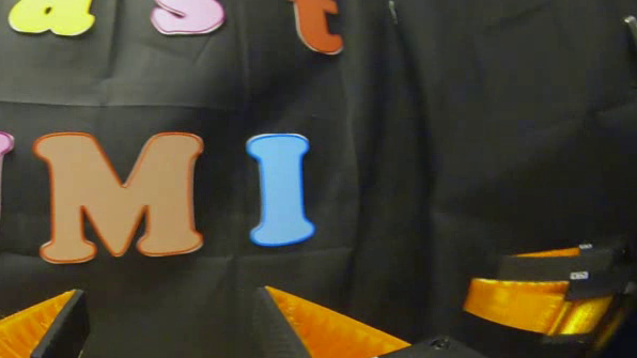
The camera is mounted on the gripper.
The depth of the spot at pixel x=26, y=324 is 8 centimetres.
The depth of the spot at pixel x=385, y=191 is 74 centimetres.
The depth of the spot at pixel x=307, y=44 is 75 centimetres.
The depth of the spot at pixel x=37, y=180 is 48 centimetres.
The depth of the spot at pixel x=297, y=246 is 71 centimetres.
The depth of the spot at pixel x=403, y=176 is 74 centimetres.
